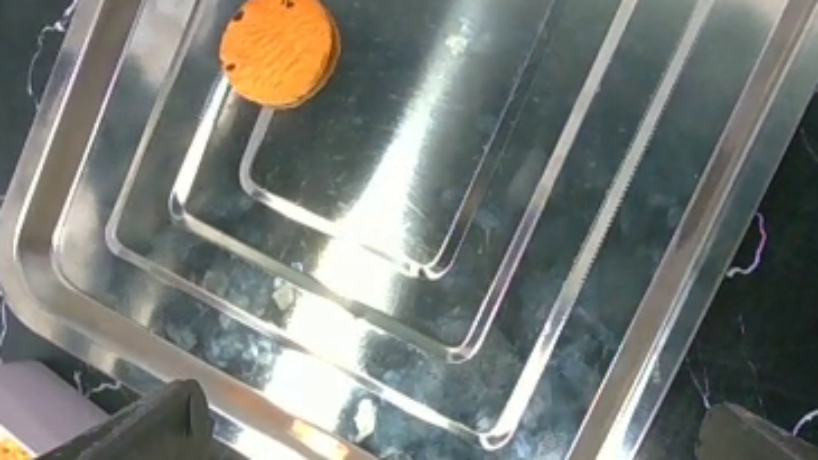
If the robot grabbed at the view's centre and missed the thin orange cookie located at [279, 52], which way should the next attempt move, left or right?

Left.

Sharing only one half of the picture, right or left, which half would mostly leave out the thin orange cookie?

Right.

